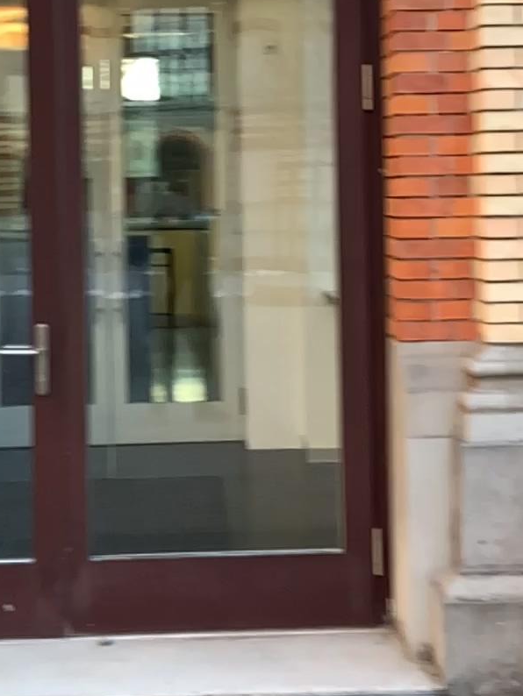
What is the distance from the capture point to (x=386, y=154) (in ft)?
15.8

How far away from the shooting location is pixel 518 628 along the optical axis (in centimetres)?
456

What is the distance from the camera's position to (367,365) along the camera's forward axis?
5.01 m

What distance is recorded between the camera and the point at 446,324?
4.72 metres

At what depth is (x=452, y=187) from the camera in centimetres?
465
